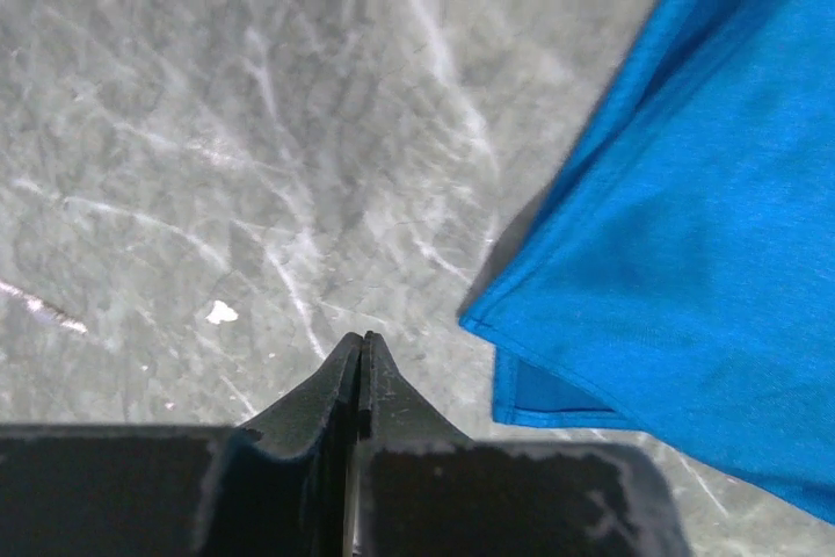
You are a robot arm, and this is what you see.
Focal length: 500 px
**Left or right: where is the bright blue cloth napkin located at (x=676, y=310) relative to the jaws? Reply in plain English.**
The bright blue cloth napkin located at (x=676, y=310)? right.

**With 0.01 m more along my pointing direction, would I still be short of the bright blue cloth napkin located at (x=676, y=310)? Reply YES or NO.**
YES

